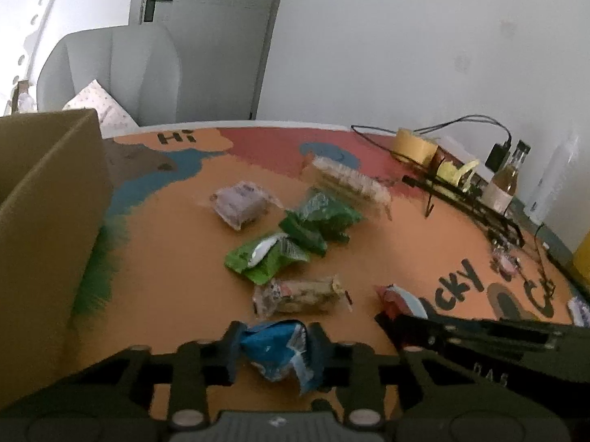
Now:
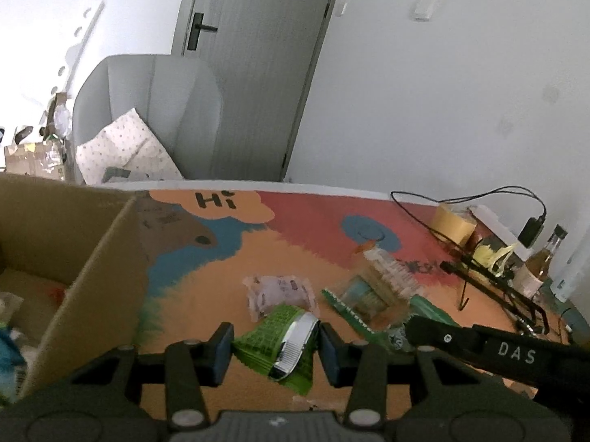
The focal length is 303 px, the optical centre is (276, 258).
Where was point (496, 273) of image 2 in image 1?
[462, 188]
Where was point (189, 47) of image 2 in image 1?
[146, 19]
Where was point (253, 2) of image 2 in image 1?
out of view
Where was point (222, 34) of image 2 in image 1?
[177, 4]
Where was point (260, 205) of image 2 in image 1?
[219, 138]
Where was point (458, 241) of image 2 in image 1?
[421, 161]
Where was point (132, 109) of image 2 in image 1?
[93, 81]
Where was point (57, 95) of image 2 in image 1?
[19, 83]
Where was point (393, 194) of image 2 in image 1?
[354, 127]
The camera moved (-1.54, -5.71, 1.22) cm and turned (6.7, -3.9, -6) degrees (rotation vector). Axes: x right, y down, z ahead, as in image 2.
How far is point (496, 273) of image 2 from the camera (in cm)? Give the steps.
Match in image 1: (462, 188)
Lens distortion: too large to triangulate
Depth by eye ~ 39.8 cm
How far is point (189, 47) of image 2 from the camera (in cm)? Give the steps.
Match in image 1: (146, 19)
Lens distortion: too large to triangulate
Depth by eye ~ 134.1 cm
